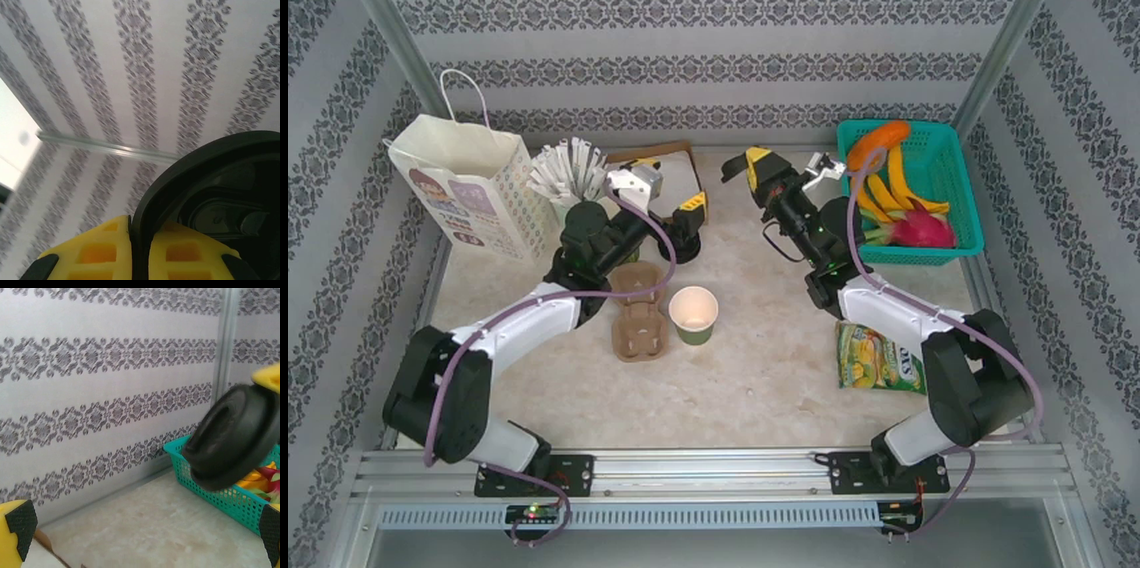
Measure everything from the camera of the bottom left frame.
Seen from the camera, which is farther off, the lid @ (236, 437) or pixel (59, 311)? pixel (59, 311)
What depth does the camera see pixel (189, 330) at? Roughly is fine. about 64 cm
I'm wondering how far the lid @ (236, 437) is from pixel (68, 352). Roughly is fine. about 40 cm
